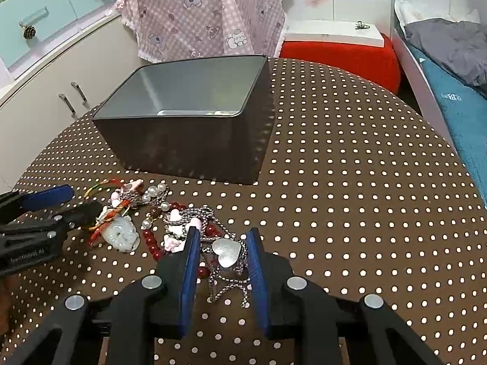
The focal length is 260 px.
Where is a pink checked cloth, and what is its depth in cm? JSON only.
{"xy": [206, 14], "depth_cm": 84.5}
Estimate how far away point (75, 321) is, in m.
0.056
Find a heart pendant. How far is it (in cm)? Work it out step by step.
Position in the image: (227, 252)
Opposite edges: (222, 266), (228, 238)
Size in pixels = √((228 - 222)² + (266 - 238)²) = 29 px
Actual size ≈ 1.5 cm
Distance from the camera = focal length · actual size / size in pixels = 260 · 1.5 / 29 = 13.4 cm
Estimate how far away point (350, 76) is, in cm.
27.0
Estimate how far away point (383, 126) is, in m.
0.212
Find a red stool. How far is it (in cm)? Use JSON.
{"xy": [343, 55], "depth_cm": 112.5}
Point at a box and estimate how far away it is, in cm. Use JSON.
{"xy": [190, 122], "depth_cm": 16.9}
